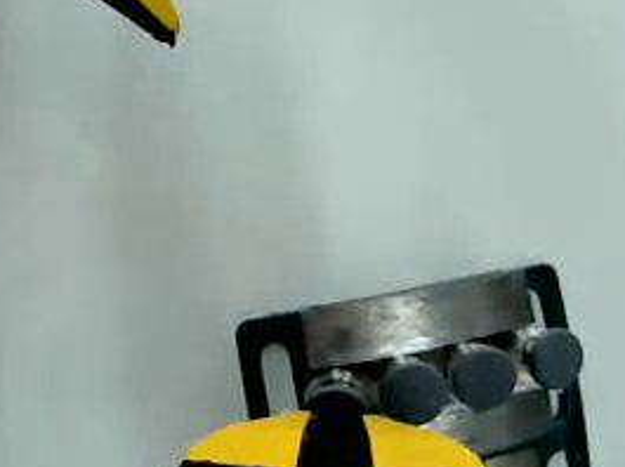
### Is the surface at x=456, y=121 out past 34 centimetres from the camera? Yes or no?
no

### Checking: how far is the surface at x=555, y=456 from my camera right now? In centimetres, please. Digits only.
18.6

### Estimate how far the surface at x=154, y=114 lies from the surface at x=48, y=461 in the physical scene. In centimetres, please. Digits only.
17.5

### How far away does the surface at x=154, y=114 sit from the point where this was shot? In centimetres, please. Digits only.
22.7

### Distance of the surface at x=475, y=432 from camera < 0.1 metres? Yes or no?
no

